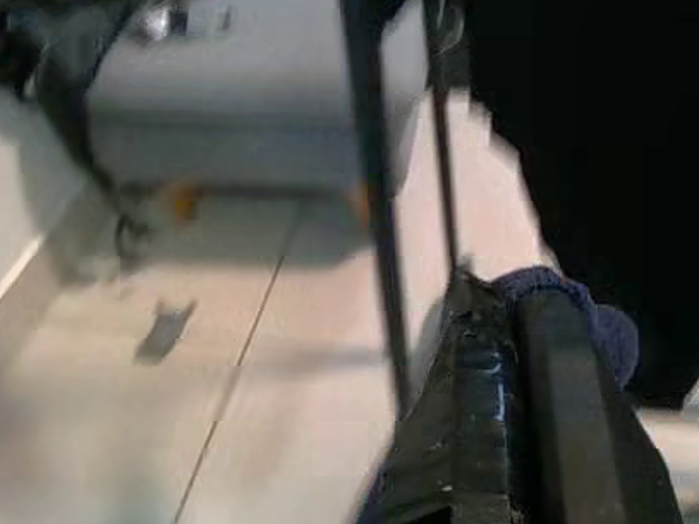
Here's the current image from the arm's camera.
how much farther is the surface at (55,237) compared to the surface at (241,35)
[centimeters] A rough figure will do.
The surface at (55,237) is more remote from the camera than the surface at (241,35) by 19 centimetres.
Where along the depth axis is the surface at (203,464), counting from the camera? [centimeters] A rough figure will do.
The range from the camera to the surface at (203,464) is 89 centimetres.
Would you say the surface at (105,507) lies more than 200 centimetres from where the camera is? Write 1 for yes and 0 for no.
0
Can you see whether the surface at (483,341) or the surface at (16,95) is farther from the camera?
When the surface at (483,341) and the surface at (16,95) are compared by camera distance, the farther is the surface at (16,95).
How far is the surface at (507,365) from where the picture was taken? [centimeters] A rough figure will do.
The surface at (507,365) is at a depth of 8 centimetres.
distance from the surface at (241,35) to the surface at (203,464)? [centimeters] A rough figure will do.
Measured in 3D, the distance from the surface at (241,35) to the surface at (203,464) is 54 centimetres.
Estimate the true distance between the surface at (507,365) and the surface at (16,95). [centimeters] A rough figure will do.
Going straight from the surface at (507,365) to the surface at (16,95) covers 99 centimetres.
